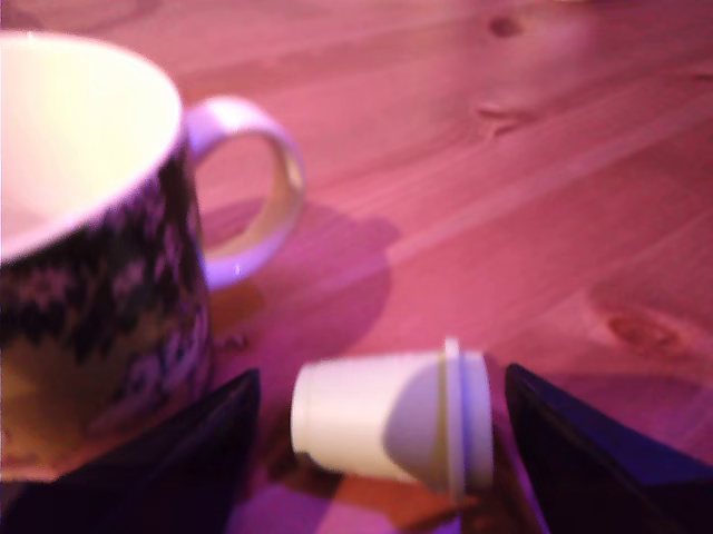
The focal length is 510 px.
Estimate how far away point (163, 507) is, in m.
0.087
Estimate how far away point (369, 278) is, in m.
0.177
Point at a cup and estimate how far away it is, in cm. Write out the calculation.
Pixel: (407, 417)
Edge pixels: (290, 426), (491, 417)
Apparent size = sqrt((491 - 290)**2 + (426 - 417)**2) = 201 px
Real size ~ 4.4 cm
Depth = focal length * real size / apparent size = 510 * 4.4 / 201 = 11.2 cm
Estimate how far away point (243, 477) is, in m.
0.125
